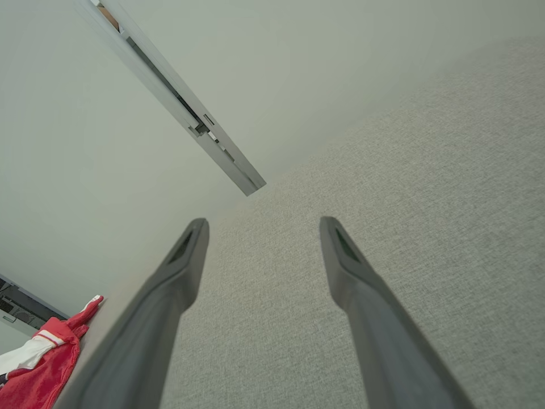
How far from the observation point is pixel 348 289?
8.4 centimetres

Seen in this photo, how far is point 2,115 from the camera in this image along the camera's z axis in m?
0.682

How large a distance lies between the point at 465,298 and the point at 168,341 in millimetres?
193

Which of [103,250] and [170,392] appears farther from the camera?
[103,250]

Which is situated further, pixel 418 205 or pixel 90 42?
pixel 90 42

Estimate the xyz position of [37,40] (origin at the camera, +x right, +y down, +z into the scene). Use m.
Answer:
(-0.557, -0.390, 0.603)

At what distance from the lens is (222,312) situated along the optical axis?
1.008 feet

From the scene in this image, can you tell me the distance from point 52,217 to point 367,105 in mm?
1006

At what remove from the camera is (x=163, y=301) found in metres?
0.072

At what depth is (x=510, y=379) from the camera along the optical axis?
149mm

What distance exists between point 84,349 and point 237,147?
0.561 metres

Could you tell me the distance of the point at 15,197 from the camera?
806 millimetres

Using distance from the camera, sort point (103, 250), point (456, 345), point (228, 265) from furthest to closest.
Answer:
point (103, 250) > point (228, 265) > point (456, 345)

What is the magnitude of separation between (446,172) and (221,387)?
0.282m

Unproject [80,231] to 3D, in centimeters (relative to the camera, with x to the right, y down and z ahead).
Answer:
(-63.8, 9.0, 88.2)

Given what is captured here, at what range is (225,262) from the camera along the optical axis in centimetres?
37.6

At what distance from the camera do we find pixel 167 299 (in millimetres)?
74

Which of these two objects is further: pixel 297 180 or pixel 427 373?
pixel 297 180

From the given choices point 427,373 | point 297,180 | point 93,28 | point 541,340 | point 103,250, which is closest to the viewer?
point 427,373

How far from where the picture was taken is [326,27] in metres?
0.633

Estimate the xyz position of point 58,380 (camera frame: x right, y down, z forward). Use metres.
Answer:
(-0.347, 0.286, 0.419)

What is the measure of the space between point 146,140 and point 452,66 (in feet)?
2.265

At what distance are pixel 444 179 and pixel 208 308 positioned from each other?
28.2cm
